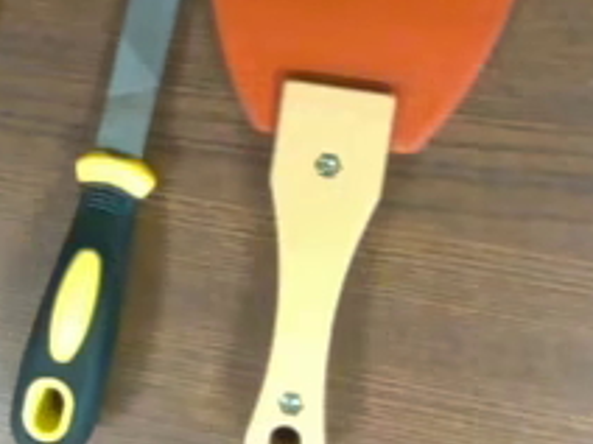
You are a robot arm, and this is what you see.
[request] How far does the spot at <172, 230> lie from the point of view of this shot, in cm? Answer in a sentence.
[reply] The range from the camera to the spot at <172, 230> is 30.3 centimeters.
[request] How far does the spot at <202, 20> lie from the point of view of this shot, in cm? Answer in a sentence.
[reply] Relative to the camera, the spot at <202, 20> sits at a depth of 29.2 centimeters.
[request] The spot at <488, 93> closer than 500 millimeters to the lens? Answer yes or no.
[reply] Yes
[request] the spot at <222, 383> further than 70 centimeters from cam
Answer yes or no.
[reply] No
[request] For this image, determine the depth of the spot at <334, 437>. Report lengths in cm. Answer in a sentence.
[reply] The spot at <334, 437> lies at roughly 30.9 centimeters from the camera.
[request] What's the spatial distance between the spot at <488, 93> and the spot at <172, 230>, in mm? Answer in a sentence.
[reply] The segment joining the spot at <488, 93> and the spot at <172, 230> has a length of 111 millimeters.
